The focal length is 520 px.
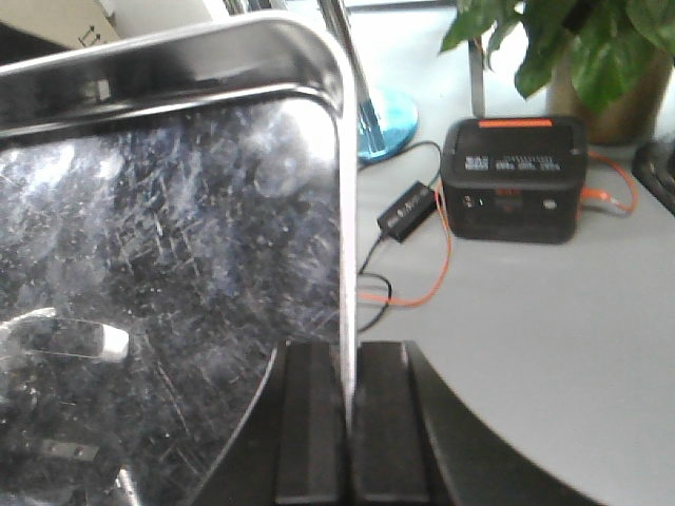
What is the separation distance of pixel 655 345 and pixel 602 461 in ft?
0.771

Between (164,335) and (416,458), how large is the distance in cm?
13.6

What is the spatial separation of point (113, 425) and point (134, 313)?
41 mm

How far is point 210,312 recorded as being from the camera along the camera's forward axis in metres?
0.190

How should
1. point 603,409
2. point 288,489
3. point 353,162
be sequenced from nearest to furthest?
point 288,489, point 353,162, point 603,409

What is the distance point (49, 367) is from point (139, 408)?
0.160 ft

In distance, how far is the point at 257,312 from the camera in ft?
0.595

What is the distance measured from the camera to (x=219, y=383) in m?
0.182

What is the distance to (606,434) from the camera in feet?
3.128

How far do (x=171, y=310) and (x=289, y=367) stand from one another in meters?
0.106

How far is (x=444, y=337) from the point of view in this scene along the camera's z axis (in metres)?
1.016

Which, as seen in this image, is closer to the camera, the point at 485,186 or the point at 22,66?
the point at 22,66

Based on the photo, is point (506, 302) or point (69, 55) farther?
point (506, 302)

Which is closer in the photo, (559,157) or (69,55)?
(69,55)

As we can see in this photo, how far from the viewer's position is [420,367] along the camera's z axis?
10.2 cm

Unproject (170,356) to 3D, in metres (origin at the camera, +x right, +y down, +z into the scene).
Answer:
(-0.061, 0.044, 0.191)

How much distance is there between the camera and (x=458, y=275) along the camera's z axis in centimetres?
104.6

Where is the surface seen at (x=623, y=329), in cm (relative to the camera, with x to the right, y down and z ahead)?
(54.4, 17.8, 99.8)

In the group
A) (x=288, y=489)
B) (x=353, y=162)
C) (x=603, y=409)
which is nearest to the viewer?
(x=288, y=489)

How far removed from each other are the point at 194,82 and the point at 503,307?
92.3cm

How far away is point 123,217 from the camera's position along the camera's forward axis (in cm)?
21.1

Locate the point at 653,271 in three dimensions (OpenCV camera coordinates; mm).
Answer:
(609, 69, 1014)

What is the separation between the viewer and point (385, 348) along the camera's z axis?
0.360 ft
